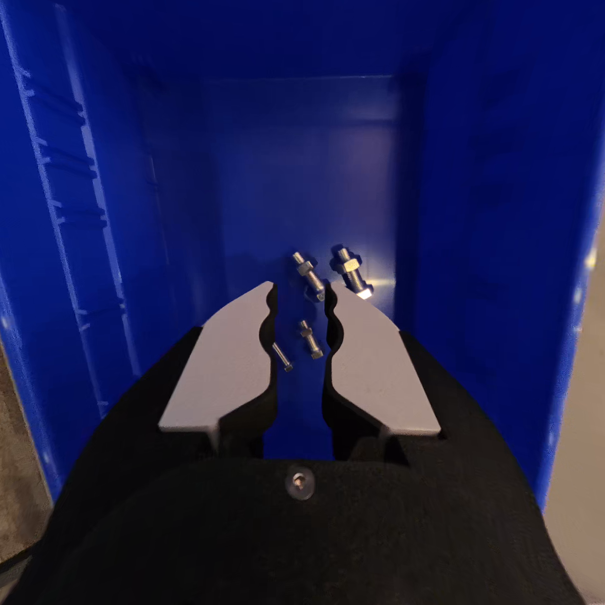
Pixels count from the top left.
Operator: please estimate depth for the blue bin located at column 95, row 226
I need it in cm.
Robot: 12.7 centimeters.
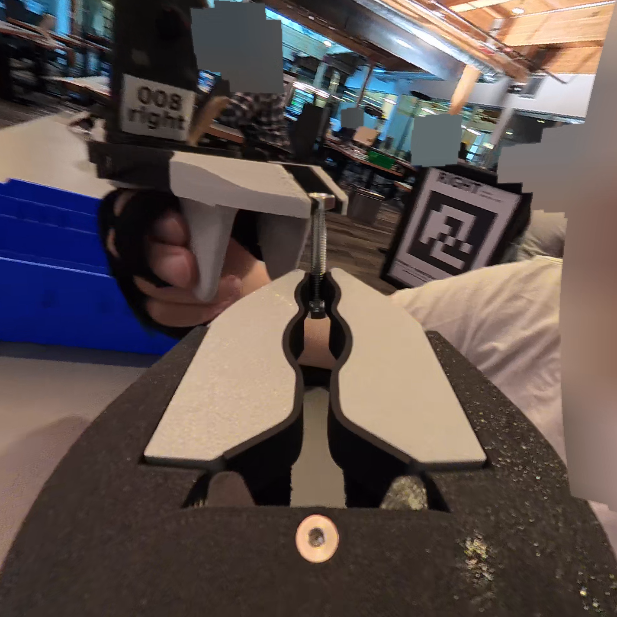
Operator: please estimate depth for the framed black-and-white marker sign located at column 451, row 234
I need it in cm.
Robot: 73.7 centimeters.
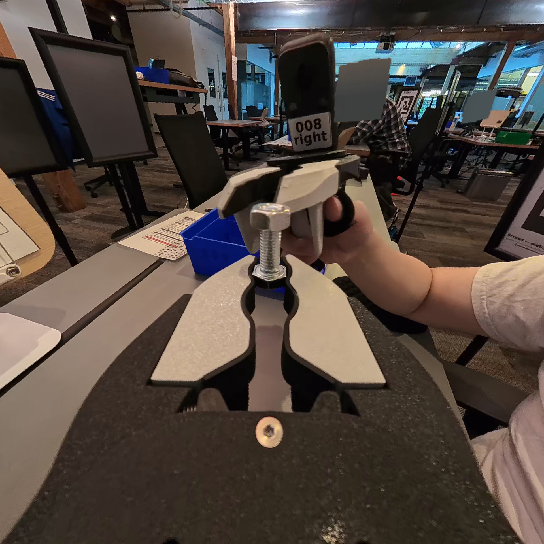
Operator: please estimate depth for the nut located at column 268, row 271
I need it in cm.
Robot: 10.9 centimeters.
